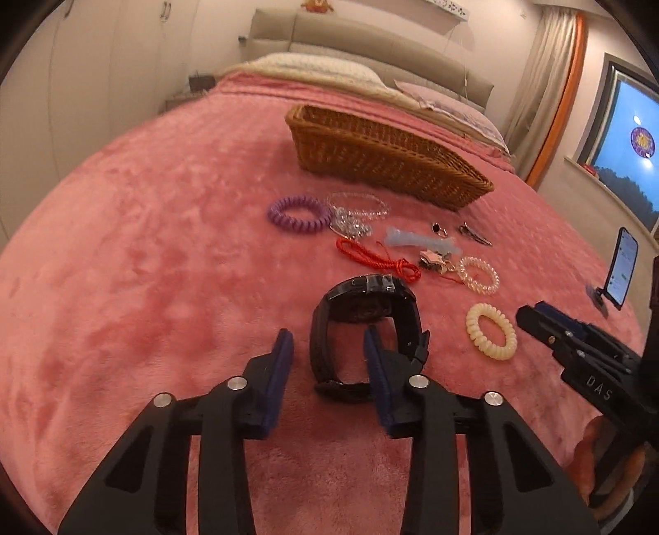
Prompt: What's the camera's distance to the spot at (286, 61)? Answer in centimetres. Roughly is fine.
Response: 90 cm

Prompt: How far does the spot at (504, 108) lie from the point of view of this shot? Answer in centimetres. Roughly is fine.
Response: 156 cm

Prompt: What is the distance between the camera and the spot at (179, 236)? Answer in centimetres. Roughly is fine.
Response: 16 cm

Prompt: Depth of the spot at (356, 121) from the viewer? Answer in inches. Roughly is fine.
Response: 15 in

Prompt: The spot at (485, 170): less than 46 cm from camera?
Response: No

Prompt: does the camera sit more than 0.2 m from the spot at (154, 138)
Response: Yes

